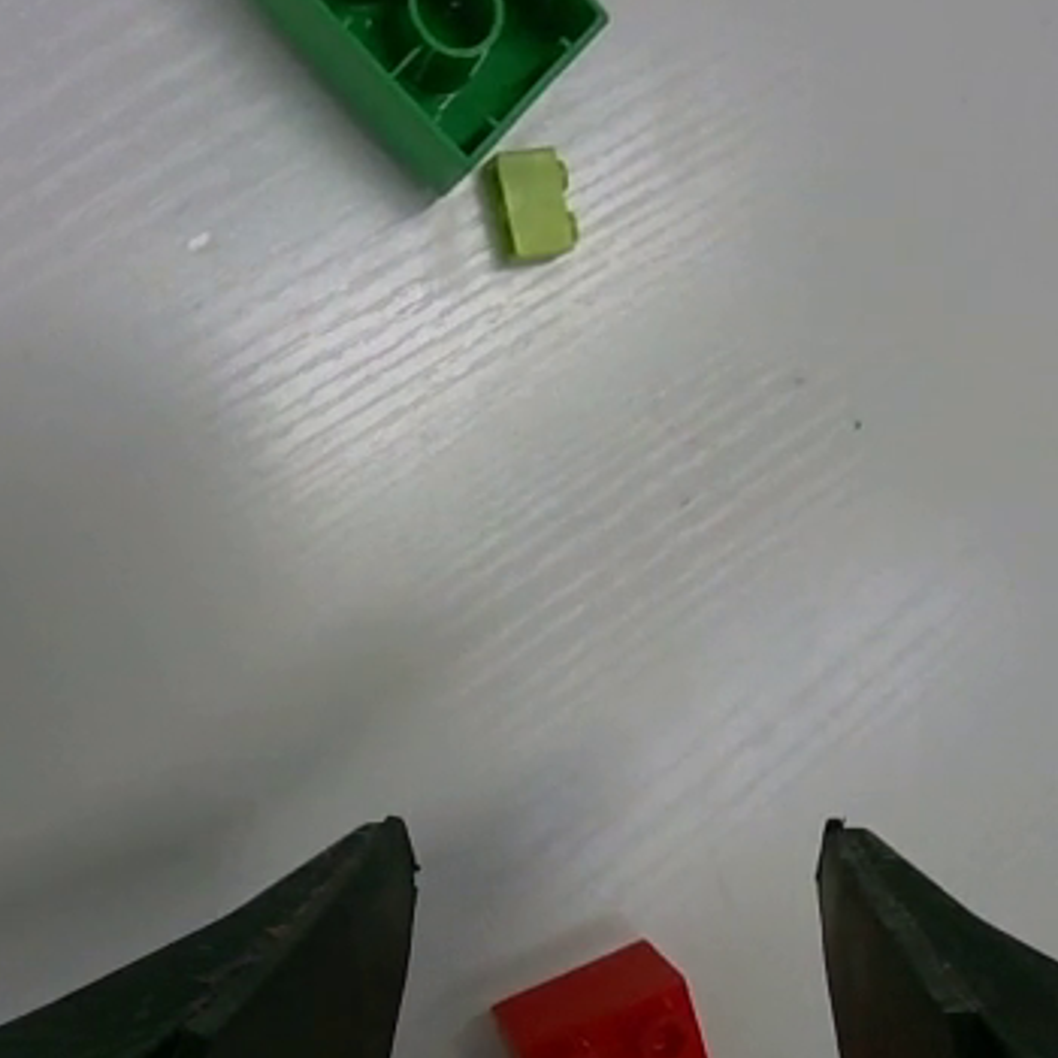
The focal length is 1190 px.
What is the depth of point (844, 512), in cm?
22.4
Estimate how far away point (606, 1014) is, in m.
0.203
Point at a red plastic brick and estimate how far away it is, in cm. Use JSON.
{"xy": [609, 1047], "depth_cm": 20.4}
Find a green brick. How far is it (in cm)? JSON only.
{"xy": [433, 58], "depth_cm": 16.4}
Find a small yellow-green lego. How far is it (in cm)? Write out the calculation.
Location: (527, 185)
Edges: (522, 152), (542, 259)
Size in the image = sqrt((542 - 522)**2 + (259 - 152)**2) = 109 px
Actual size ~ 1.6 cm
Depth = focal length * actual size / size in the image = 1190 * 1.6 / 109 = 17.5 cm
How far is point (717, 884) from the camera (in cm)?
22.8
